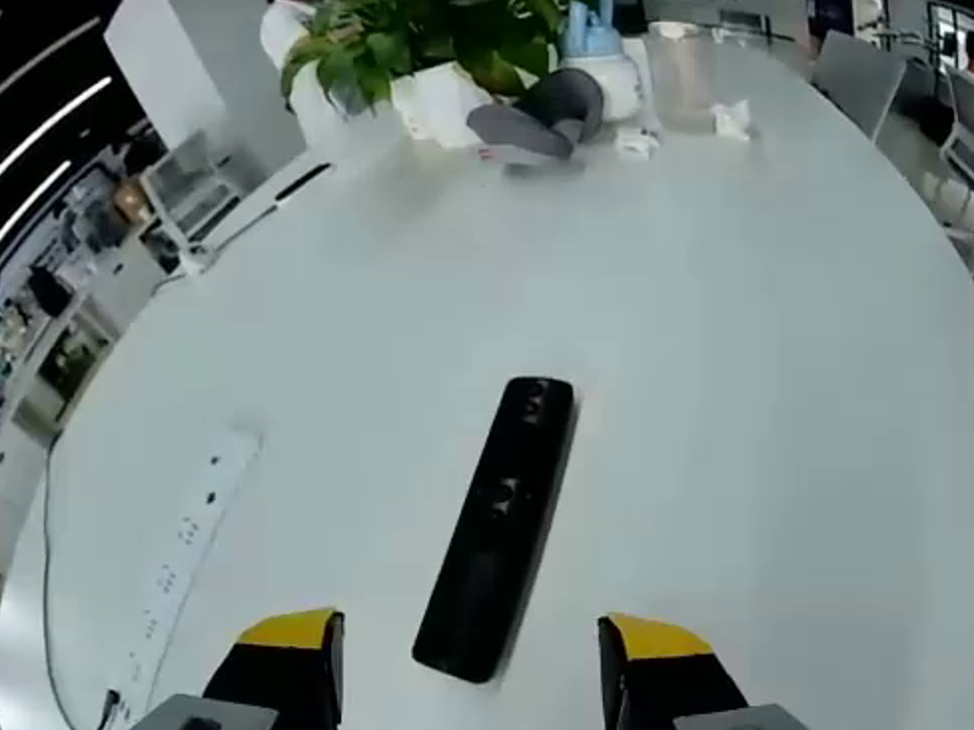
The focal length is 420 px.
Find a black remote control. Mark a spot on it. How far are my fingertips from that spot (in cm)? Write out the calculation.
Where the fingertips would meet: at (472, 569), depth ≈ 12.4 cm
Black remote control: at (497, 527), depth ≈ 18.5 cm
Forward = object depth - fingertip depth = 18.5 - 12.4 = 6.1 cm
Right of the fingertips ≈ 1.0 cm
Down from the fingertips ≈ 0.4 cm
Straight-line distance = sqrt(forward^2 + right^2 + down^2) = sqrt(6.1^2 + 1.0^2 + 0.4^2) = 6.2 cm
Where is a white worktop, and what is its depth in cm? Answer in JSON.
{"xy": [777, 431], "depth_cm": 17.5}
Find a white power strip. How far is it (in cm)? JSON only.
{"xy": [192, 541], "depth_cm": 24.5}
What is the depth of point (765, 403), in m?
0.185
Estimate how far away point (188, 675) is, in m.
0.184
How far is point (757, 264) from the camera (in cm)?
23.7
